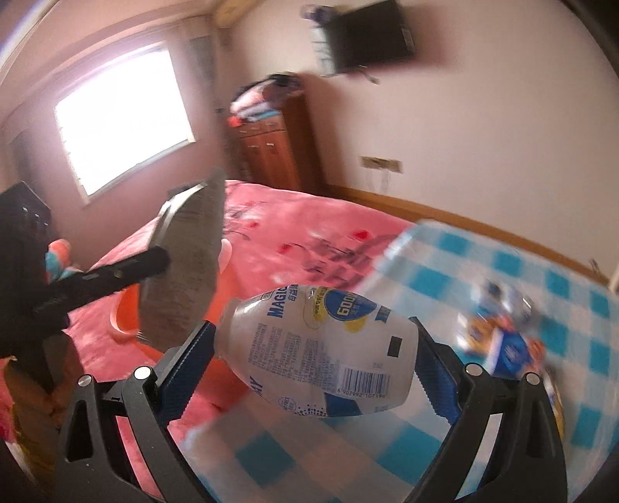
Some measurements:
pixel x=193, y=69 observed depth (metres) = 1.8
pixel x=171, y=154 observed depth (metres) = 2.1
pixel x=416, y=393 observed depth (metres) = 0.2
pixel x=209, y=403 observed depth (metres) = 0.4
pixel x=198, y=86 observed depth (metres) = 1.9
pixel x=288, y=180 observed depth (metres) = 2.1
